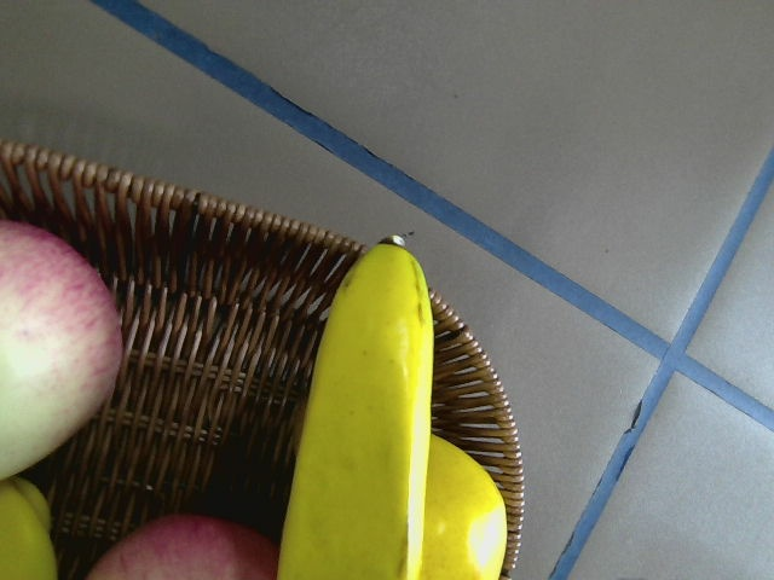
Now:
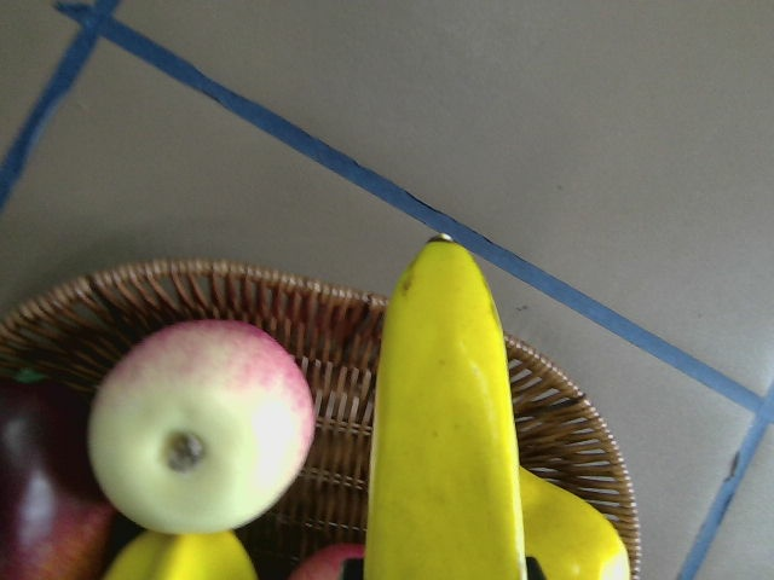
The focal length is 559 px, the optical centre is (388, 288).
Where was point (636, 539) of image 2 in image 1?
[520, 494]
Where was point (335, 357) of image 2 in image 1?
[171, 281]
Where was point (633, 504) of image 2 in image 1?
[518, 454]
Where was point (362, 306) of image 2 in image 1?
[189, 207]
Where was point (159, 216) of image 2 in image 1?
out of view
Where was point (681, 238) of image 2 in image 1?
[590, 163]
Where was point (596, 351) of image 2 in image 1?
[491, 286]
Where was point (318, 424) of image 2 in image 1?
[149, 362]
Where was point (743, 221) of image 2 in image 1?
[657, 149]
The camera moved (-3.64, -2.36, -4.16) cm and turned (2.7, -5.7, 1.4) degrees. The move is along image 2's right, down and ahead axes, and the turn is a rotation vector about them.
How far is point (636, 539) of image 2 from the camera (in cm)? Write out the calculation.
Match in image 1: (520, 494)
Lens distortion: small
Corrected for the turn = (520, 494) rotated by (-2.7, 5.7, -1.4) degrees = (589, 527)
Disparity in x = 589 − 636 = -47 px
Pixels from centre = 589 − 388 = 201 px
Depth = (focal length × move right − pixels from centre × move ahead) ÷ disparity = (559 × (-3.64) − 201 × (-4.16)) ÷ (-47) = (-2034.76 − (-836.16)) ÷ (-47) = -1198.6 ÷ (-47) = 25.5 cm
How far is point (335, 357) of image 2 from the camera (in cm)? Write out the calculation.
Match in image 1: (171, 281)
Lens distortion: small
Corrected for the turn = (171, 281) rotated by (-2.7, 5.7, -1.4) degrees = (233, 312)
Disparity in x = 233 − 335 = -102 px
Pixels from centre = 233 − 388 = -155 px
Depth = (focal length × move right − pixels from centre × move ahead) ÷ disparity = (559 × (-3.64) − (-155) × (-4.16)) ÷ (-102) = (-2034.76 − 644.8) ÷ (-102) = -2679.56 ÷ (-102) = 26.3 cm
